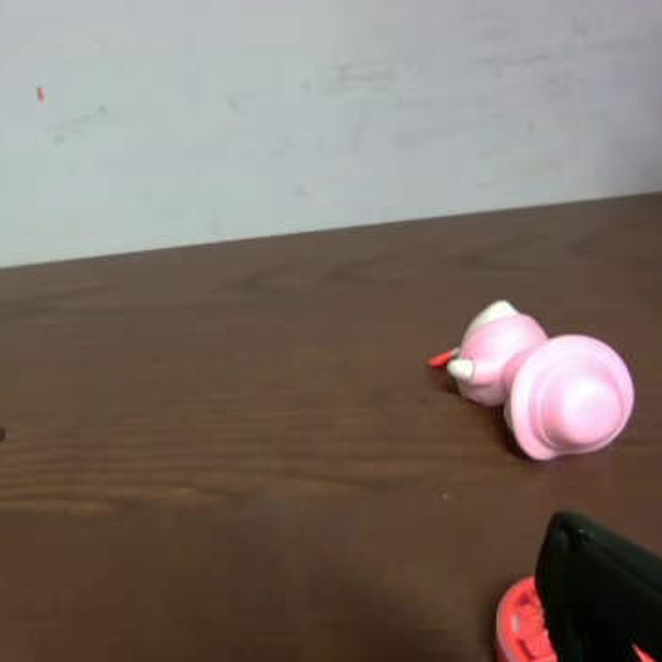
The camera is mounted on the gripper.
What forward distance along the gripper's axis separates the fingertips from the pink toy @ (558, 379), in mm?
184
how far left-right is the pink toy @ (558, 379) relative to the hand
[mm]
155 to the right
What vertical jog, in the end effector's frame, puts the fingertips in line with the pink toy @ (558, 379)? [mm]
78 down
